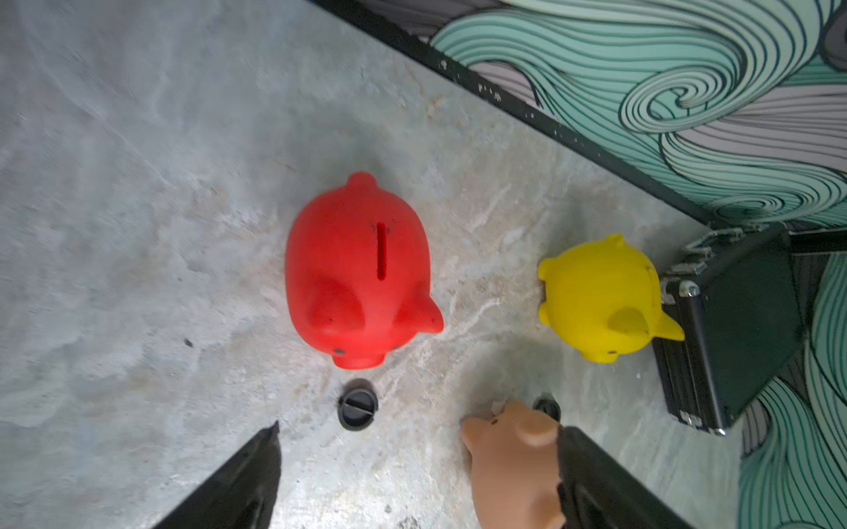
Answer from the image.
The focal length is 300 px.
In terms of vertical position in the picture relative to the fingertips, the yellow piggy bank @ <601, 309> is further up.
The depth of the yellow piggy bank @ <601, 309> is 11.0 inches.
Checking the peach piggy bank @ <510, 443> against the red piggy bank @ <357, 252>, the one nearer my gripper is the red piggy bank.
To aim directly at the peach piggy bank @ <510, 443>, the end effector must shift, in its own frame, down.
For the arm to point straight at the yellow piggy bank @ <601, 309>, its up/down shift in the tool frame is 2.7 inches down.
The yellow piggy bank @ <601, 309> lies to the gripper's right.
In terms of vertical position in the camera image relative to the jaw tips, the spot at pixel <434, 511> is further down.
